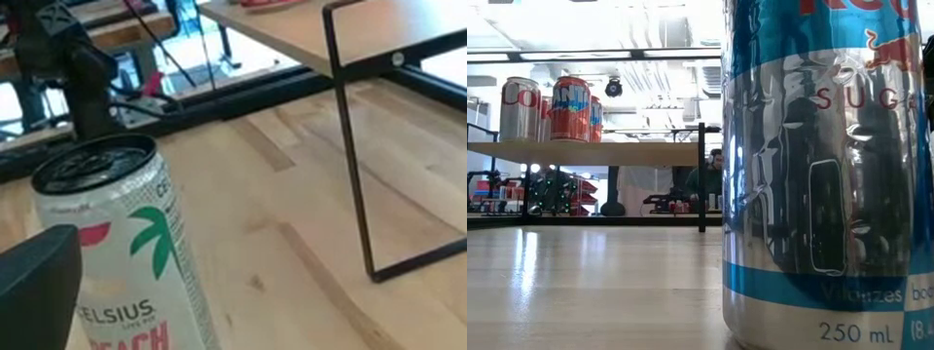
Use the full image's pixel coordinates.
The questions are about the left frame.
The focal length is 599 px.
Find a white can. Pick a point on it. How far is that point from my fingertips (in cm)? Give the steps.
Where the fingertips would meet: at (295, 254), depth ≈ 10.9 cm
White can: at (145, 308), depth ≈ 23.6 cm
Ahead = object depth - fingertip depth = 23.6 - 10.9 = 12.7 cm
Right of the fingertips ≈ -4.7 cm
Down from the fingertips ≈ 4.3 cm
Total distance = √(ahead² + right² + down²) = √(12.7² + (-4.7)² + 4.3²) = 14.2 cm
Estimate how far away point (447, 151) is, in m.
0.54
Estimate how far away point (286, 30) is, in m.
0.45
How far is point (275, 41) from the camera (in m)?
0.43
